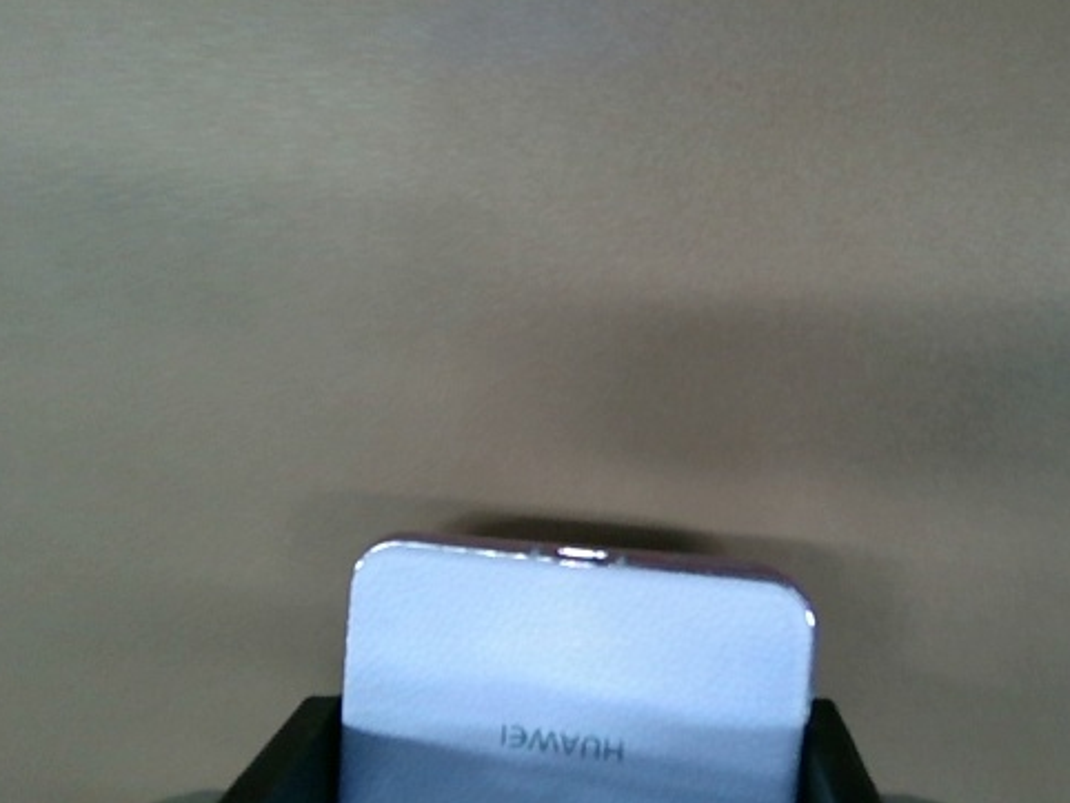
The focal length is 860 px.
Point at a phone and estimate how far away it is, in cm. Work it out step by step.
Location: (576, 715)
Edges: (342, 739), (796, 765)
Apparent size = sqrt((796 - 342)**2 + (765 - 739)**2) = 455 px
Actual size ~ 7.2 cm
Depth = focal length * actual size / apparent size = 860 * 7.2 / 455 = 13.6 cm
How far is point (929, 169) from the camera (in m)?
0.148
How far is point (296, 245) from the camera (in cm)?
15.5
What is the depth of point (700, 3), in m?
0.145
